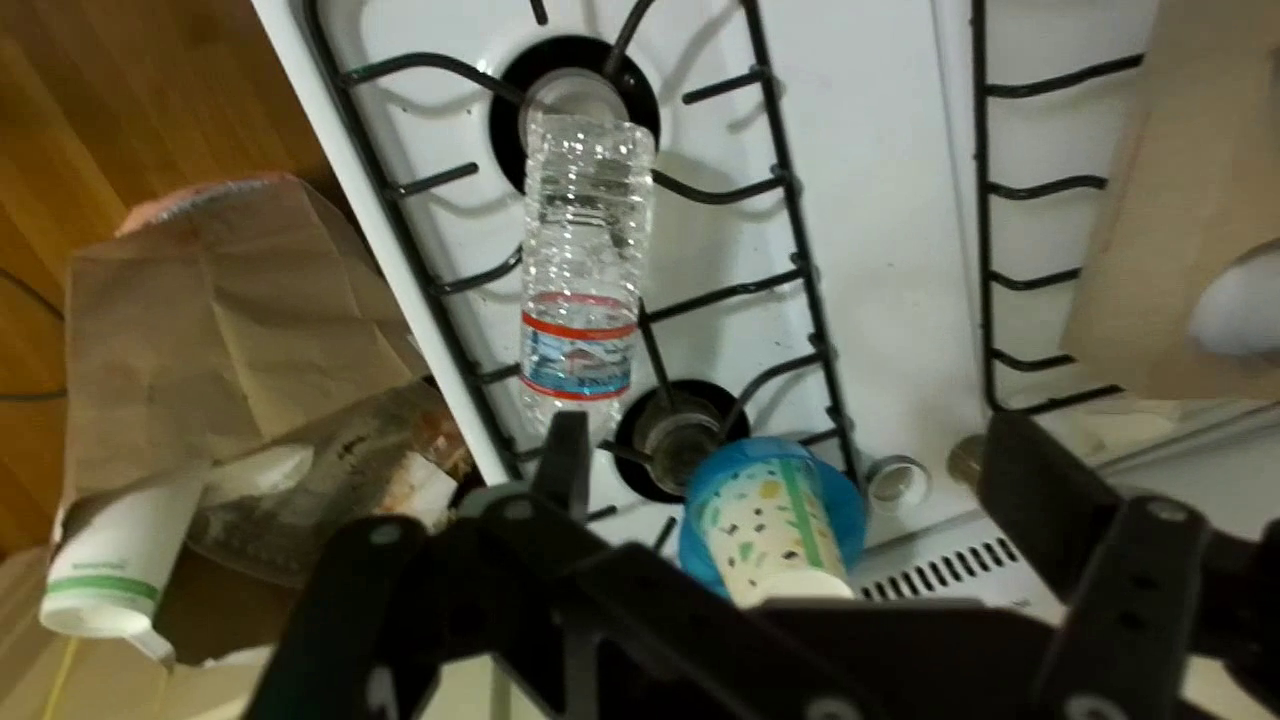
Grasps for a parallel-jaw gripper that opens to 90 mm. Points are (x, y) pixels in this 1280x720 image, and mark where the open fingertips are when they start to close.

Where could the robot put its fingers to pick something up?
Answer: [[502, 275], [660, 287]]

